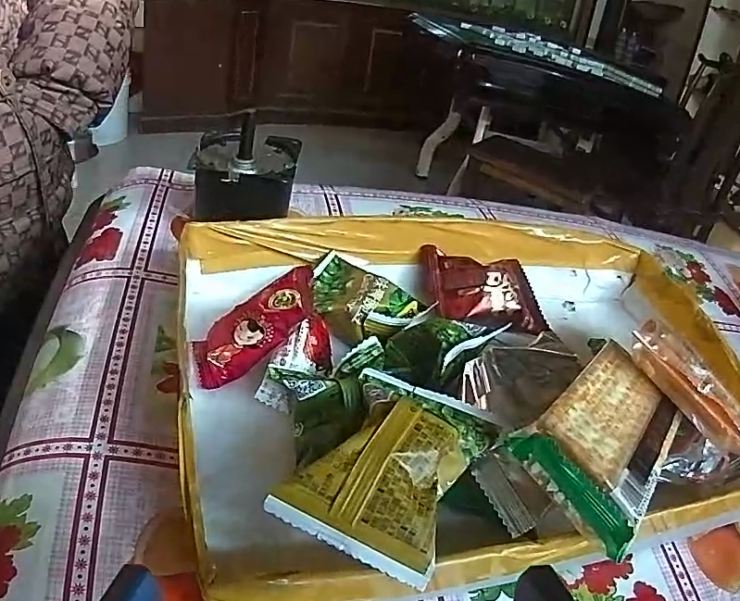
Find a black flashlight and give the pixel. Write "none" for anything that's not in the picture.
none

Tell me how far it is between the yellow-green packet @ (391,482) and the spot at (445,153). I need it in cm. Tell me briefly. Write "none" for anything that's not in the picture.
About 267.2 cm.

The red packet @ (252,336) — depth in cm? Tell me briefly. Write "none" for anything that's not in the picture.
Roughly 23.3 cm from the viewpoint.

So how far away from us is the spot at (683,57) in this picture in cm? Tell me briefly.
270.4 cm from the camera.

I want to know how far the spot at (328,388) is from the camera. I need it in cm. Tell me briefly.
20.1 cm from the camera.

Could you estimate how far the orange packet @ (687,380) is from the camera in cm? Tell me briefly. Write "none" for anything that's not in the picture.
That's 20.4 cm.

